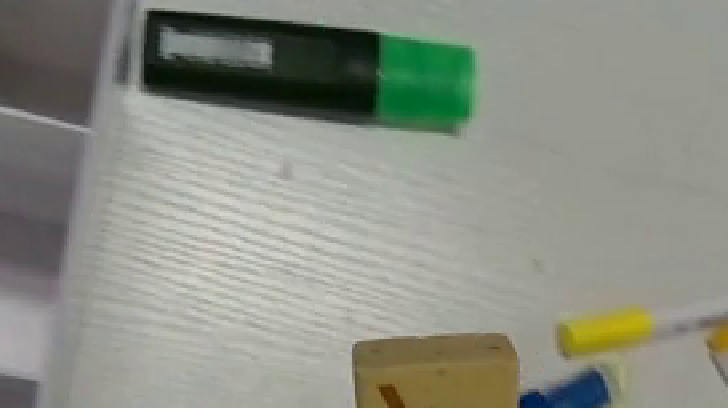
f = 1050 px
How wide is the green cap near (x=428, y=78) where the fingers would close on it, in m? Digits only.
0.031

